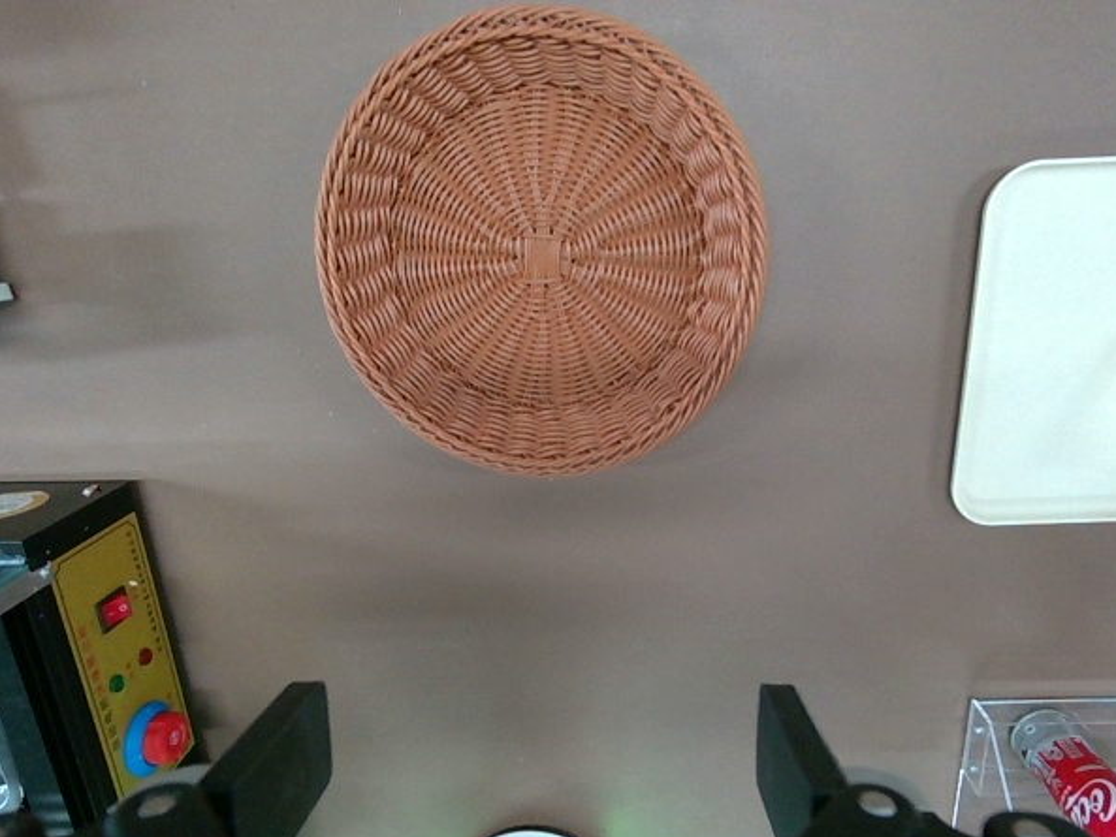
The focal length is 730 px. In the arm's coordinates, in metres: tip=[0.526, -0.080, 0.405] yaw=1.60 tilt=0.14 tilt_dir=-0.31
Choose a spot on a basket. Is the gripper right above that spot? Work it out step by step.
Basket: at (541, 283)
Where the gripper would land: (609, 374)
Offset right in the picture ≈ -0.048 m
Offset up in the picture ≈ 0.066 m
Picture right, in the arm's axes = (cos(yaw), sin(yaw)) = (cos(1.60), sin(1.60)) = (-0.029, 1.000)
Picture up, in the arm's axes = (-sin(yaw), cos(yaw)) = (-1.000, -0.029)
Move = offset right * picture right + offset up * picture up = -0.048 * (-0.029, 1.000) + 0.066 * (-1.000, -0.029) = (-0.065, -0.050) m
Target = tip + move = (0.526, -0.080) + (-0.065, -0.050) = (0.461, -0.130) m
Distance to move = sqrt((-0.065)^2 + (-0.050)^2) = 0.082 m
Lined up (within 0.02 m)? 0.082 >= 0.02, so no
